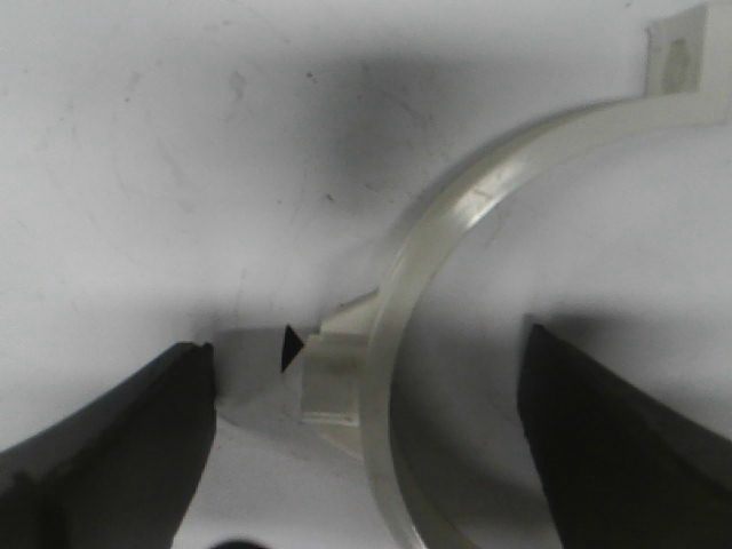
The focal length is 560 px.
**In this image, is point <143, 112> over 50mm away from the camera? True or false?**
true

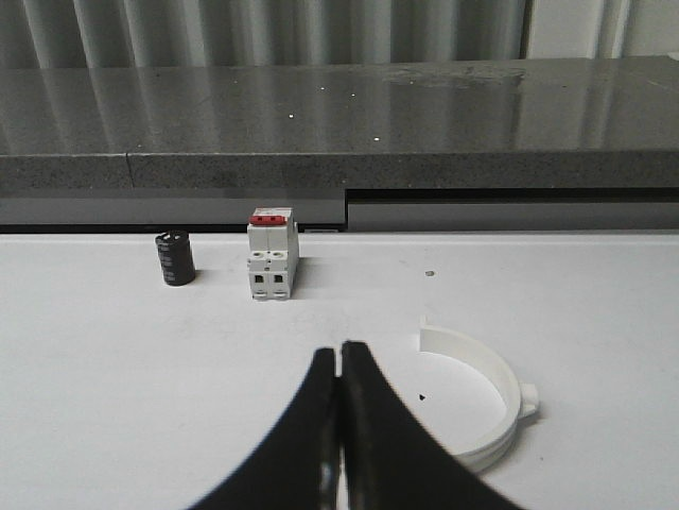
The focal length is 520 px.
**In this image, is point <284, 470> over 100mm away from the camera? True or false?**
false

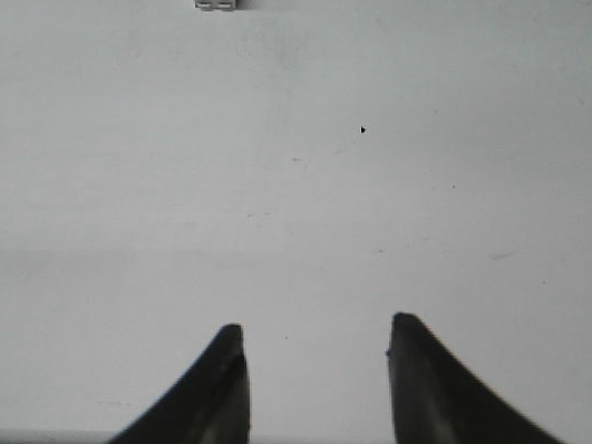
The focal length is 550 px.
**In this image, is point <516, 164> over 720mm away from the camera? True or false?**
false

